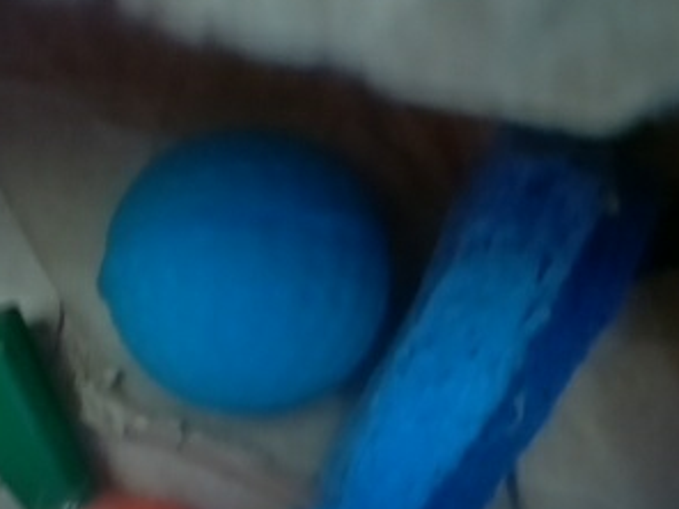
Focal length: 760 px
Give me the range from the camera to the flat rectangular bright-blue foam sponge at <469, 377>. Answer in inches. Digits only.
4.0
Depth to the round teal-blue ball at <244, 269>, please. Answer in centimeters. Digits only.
10.2
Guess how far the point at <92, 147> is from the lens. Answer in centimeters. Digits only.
13.4
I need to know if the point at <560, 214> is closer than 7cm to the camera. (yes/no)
No.
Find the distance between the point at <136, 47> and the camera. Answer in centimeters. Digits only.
13.8
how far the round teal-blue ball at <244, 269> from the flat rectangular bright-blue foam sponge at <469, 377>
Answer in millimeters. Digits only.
33
